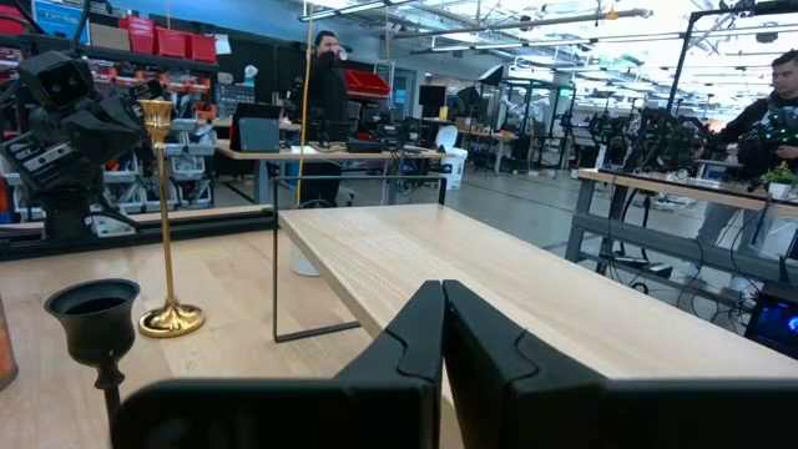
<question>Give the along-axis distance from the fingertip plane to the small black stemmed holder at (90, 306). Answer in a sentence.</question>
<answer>Projected onto the approach axis, the distance from the fingertips to the small black stemmed holder comes to 6 centimeters.</answer>
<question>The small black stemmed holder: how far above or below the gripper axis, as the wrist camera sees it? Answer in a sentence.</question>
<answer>The TCP, moving up or down in the tool frame to center on the small black stemmed holder, needs to go 4 centimeters down.</answer>
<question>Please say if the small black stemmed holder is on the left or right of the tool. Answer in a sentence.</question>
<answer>In the photo, the small black stemmed holder is found to the left of the gripper.</answer>
